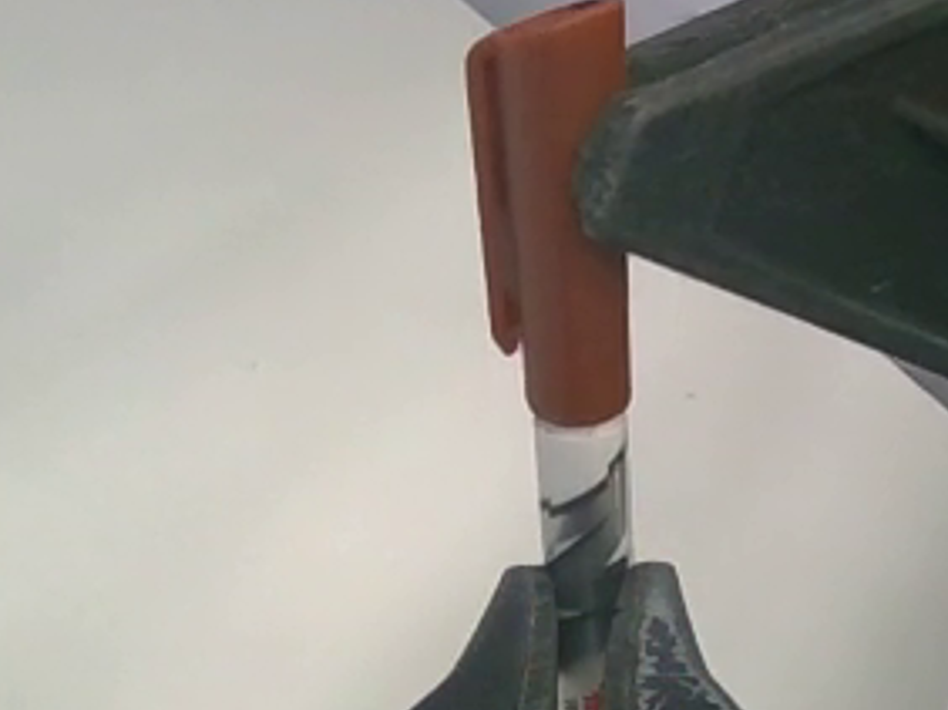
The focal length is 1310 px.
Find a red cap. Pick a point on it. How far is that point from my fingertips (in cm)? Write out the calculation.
Where the fingertips would meet: at (596, 592), depth ≈ 14.8 cm
Red cap: at (542, 75), depth ≈ 11.7 cm
Forward = object depth - fingertip depth = 11.7 - 14.8 = -3.1 cm
Right of the fingertips ≈ -0.3 cm
Down from the fingertips ≈ -5.1 cm
Total distance = √(forward² + right² + down²) = √((-3.1)² + (-0.3)² + (-5.1)²) = 6.0 cm
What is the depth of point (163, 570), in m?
0.403
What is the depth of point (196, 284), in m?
0.484
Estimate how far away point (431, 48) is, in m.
0.665
